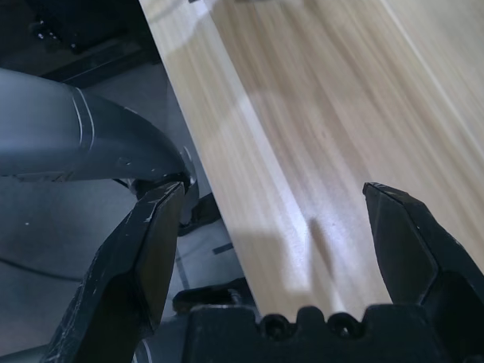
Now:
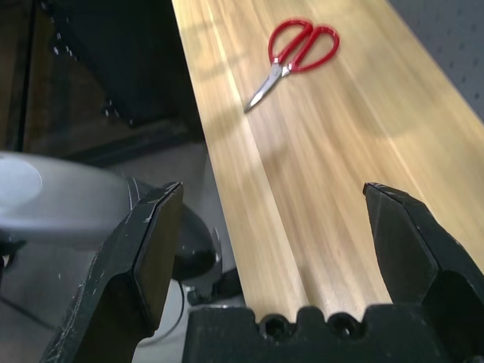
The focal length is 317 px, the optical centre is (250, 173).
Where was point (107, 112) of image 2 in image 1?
[40, 35]
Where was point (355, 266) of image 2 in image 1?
[345, 147]
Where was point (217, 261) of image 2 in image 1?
[192, 184]
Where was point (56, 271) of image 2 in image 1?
[22, 218]
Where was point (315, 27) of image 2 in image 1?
out of view
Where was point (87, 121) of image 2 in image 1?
[21, 49]
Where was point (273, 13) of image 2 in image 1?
out of view
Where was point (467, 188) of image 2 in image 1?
[472, 43]
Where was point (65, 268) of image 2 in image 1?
[32, 215]
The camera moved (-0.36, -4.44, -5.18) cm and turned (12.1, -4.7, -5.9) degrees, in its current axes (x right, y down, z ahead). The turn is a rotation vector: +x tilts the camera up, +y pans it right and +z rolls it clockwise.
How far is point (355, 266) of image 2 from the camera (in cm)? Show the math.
Same point in image 1: (345, 147)
Lens distortion: small
Corrected for the turn = (345, 147) rotated by (-12.1, 4.7, 5.9) degrees = (374, 226)
Shift in y = 226 − 266 = -40 px
Pixels from centre = 226 − 173 = 53 px
Depth = (focal length × move down − pixels from centre × move ahead) / shift = (317 × (-4.44) − 53 × (-5.18)) / (-40) = (-1407.48 − (-274.54)) / (-40) = -1132.94 / (-40) = 28.3 cm
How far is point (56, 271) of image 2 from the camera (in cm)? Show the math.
Same point in image 1: (22, 218)
Lens distortion: small
Corrected for the turn = (22, 218) rotated by (-12.1, 4.7, 5.9) degrees = (44, 262)
Shift in x = 44 − 56 = -12 px
Pixels from centre = 44 − 250 = -206 px
Depth = (focal length × move right − pixels from centre × move ahead) / shift = (317 × (-0.36) − (-206) × (-5.18)) / (-12) = (-114.12 − 1067.08) / (-12) = -1181.2 / (-12) = 98.4 cm
